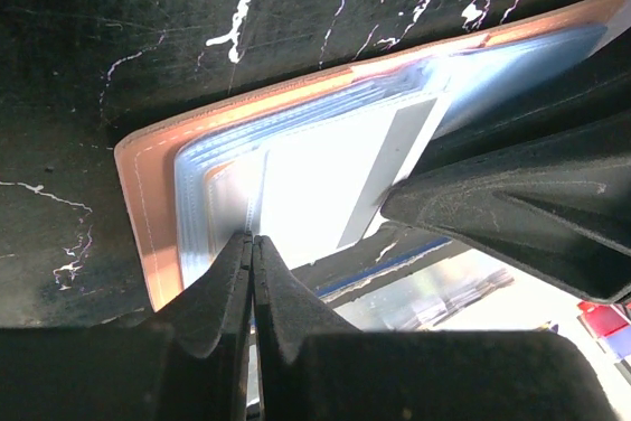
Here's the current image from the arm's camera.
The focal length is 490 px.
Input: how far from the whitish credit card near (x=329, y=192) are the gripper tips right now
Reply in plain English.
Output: From the fingertips, the distance to the whitish credit card near (x=329, y=192) comes to 2.9 cm.
